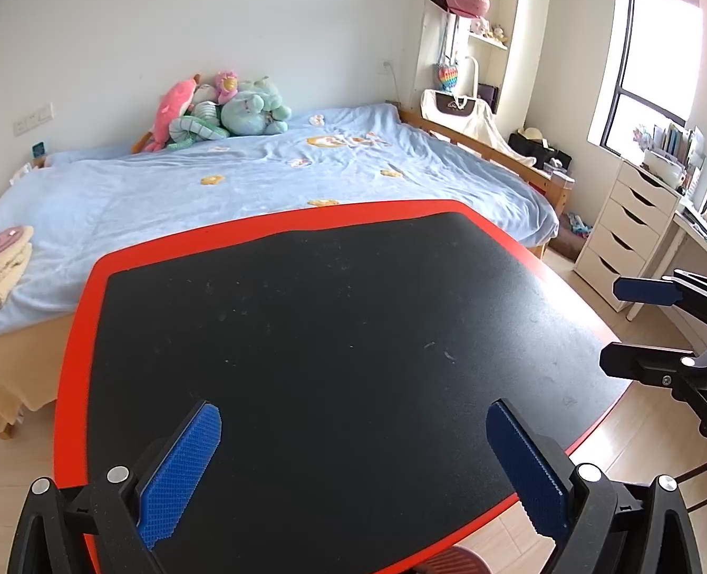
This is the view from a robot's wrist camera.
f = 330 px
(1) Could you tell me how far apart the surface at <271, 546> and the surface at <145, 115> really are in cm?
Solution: 163.6 cm.
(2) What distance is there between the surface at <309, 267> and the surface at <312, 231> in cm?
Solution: 9.3 cm.
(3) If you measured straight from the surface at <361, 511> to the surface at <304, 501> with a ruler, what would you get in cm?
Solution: 4.4 cm.
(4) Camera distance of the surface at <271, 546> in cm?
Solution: 17.2 cm.
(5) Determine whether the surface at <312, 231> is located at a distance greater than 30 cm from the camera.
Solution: Yes.
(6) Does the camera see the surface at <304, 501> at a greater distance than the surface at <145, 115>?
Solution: No.
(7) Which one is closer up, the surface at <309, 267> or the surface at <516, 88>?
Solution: The surface at <309, 267>.
